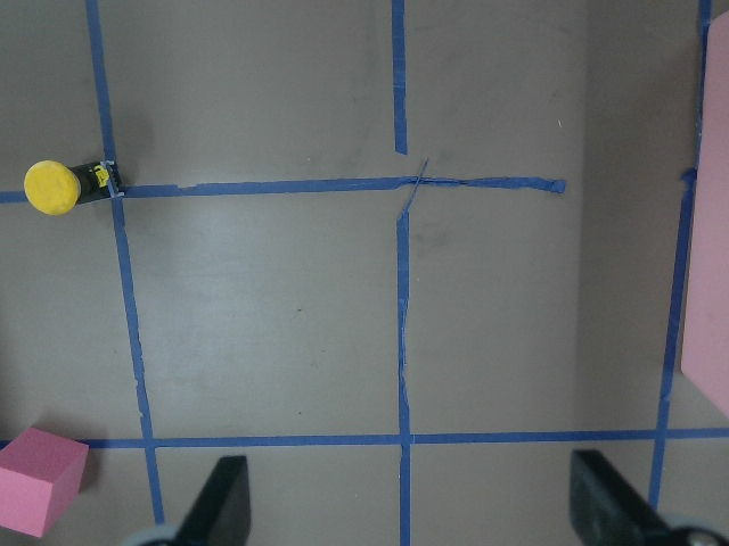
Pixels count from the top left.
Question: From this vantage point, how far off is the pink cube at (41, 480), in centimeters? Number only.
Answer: 45

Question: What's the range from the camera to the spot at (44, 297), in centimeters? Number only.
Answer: 47

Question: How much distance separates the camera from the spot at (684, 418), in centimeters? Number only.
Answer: 48

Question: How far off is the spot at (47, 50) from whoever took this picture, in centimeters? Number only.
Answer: 42

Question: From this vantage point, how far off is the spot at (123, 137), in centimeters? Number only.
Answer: 44

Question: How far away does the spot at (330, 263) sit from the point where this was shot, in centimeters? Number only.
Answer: 46

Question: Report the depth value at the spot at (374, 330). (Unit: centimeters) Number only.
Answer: 47

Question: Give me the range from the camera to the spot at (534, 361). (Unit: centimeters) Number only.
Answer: 47

